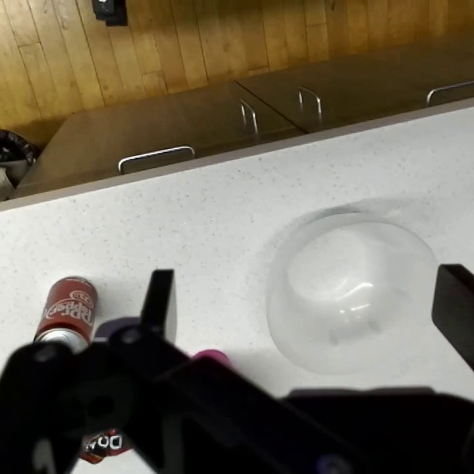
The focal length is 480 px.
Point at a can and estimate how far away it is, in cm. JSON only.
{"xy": [72, 305], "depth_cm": 52.6}
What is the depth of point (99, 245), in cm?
55.3
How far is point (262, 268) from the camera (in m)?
0.595
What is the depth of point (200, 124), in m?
0.839
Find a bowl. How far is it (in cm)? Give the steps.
Location: (285, 329)
Edges: (332, 374), (363, 214)
Apparent size = sqrt((363 - 332)**2 + (374 - 214)**2) = 163 px
Actual size ~ 20.9 cm
Depth = focal length * actual size / apparent size = 480 * 20.9 / 163 = 61.5 cm
